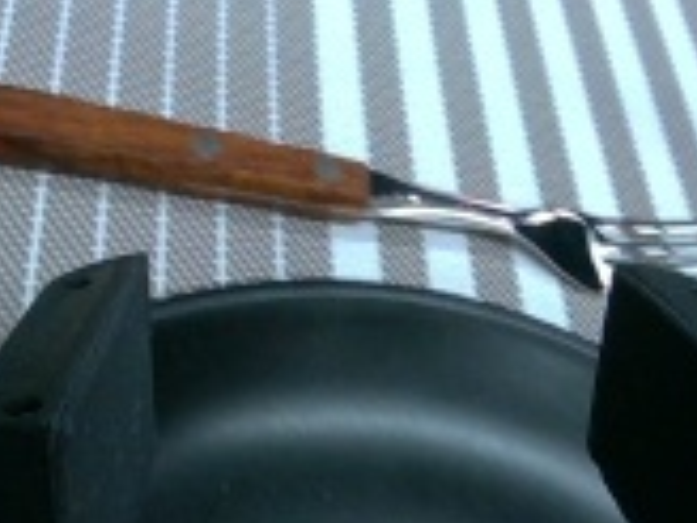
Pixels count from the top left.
Tell me the distance from the camera to the spot at pixel (469, 133). -> From the lens, the spot at pixel (469, 133) is about 0.242 metres away.
Depth of the spot at pixel (524, 304) from the viewer? -> The spot at pixel (524, 304) sits 0.215 metres from the camera.
Calculate the distance from the spot at pixel (524, 304) to the spot at pixel (193, 465). -> A straight line from the spot at pixel (524, 304) to the spot at pixel (193, 465) would be 0.093 metres long.
Are the camera and the spot at pixel (257, 36) separated by more than 0.18 metres? Answer yes or no. -> yes
Is the spot at pixel (193, 465) farther from the camera than the spot at pixel (146, 61)? Answer yes or no. -> no
Ranking the spot at pixel (601, 74) and the spot at pixel (588, 512) by distance from the camera, which comes out farther? -> Comparing the spot at pixel (601, 74) with the spot at pixel (588, 512), the object at greater depth is the spot at pixel (601, 74).
How much is the distance from the spot at pixel (588, 512) to the spot at pixel (469, 133)? -> distance from the spot at pixel (588, 512) to the spot at pixel (469, 133) is roughly 0.105 metres
